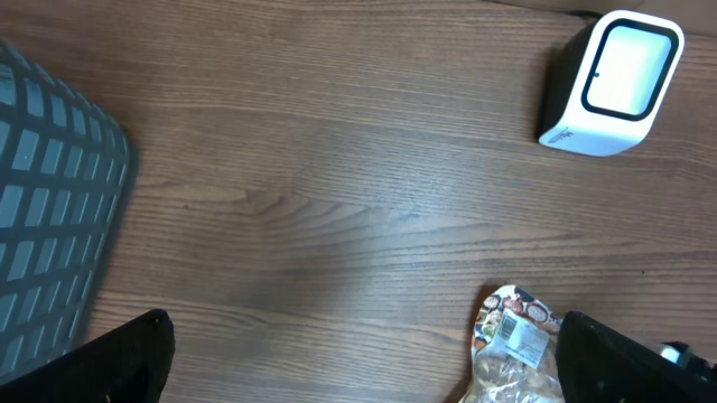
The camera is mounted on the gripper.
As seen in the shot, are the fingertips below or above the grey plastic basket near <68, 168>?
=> Below.
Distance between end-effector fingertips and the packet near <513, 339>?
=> 33.9 cm.
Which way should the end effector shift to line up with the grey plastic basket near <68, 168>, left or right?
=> Left.
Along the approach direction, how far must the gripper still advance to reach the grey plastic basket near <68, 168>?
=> 18.4 cm.
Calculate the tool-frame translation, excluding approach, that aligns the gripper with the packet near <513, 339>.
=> 15.9 cm right, 22.0 cm down.
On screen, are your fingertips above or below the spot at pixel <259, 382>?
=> Above.
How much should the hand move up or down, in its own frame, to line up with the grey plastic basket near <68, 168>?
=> 2.4 cm down.
